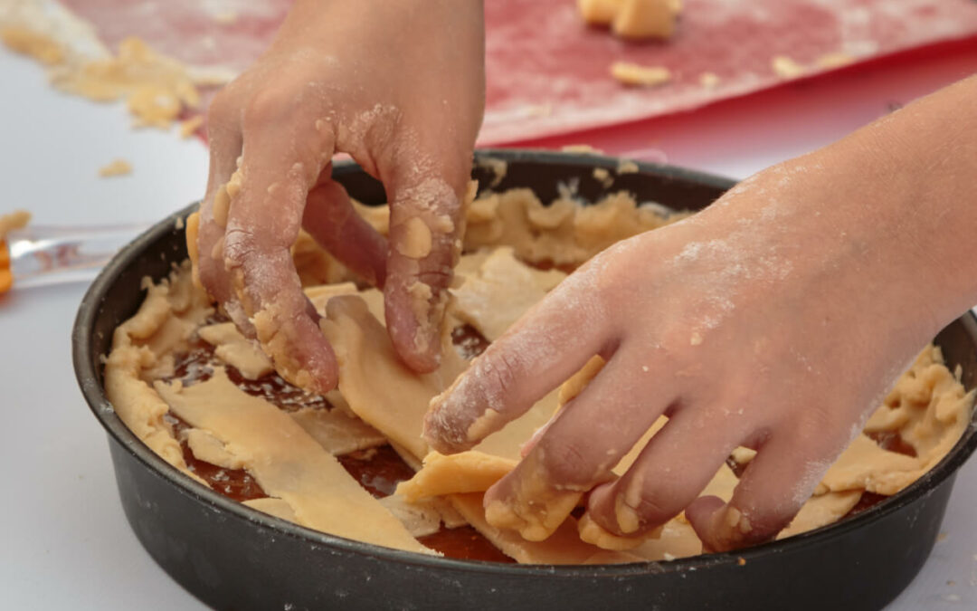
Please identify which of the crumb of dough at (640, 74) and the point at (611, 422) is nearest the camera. the point at (611, 422)
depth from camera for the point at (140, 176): 23.3 in
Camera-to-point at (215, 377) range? 17.4 in
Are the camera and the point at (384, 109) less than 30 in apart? yep
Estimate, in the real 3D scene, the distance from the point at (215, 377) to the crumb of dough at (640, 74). 10.5 in
